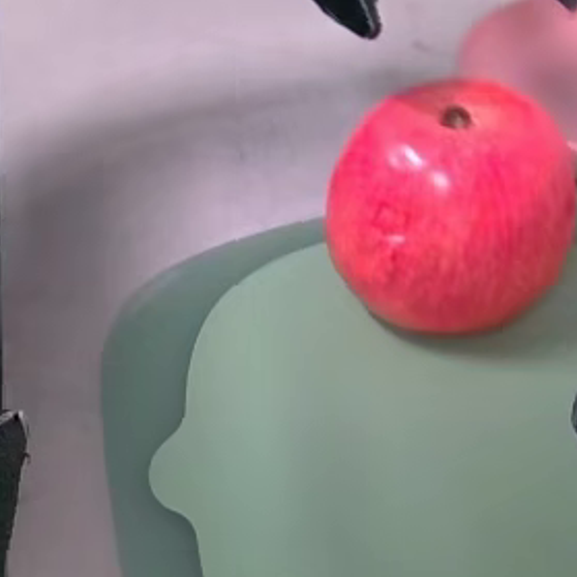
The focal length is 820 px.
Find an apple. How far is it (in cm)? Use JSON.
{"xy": [453, 178], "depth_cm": 22.6}
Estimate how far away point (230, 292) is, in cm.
29.7
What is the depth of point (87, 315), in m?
0.30
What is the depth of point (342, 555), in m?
0.21
